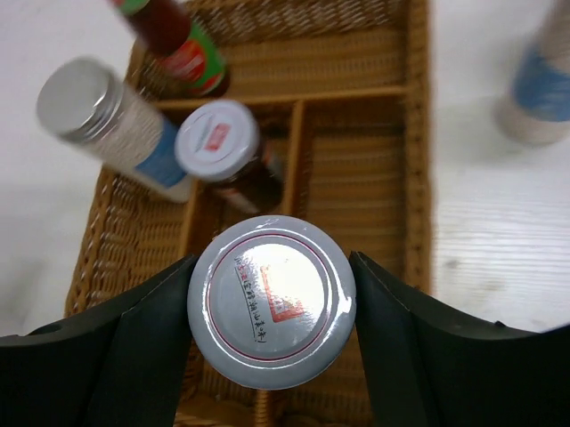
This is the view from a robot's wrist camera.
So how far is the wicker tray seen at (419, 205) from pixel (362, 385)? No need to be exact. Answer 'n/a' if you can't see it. About 144 mm, straight-line.
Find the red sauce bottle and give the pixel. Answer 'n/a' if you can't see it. (178, 41)
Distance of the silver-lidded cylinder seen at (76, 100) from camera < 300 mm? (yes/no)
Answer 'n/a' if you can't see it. yes
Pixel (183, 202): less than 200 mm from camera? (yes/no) no
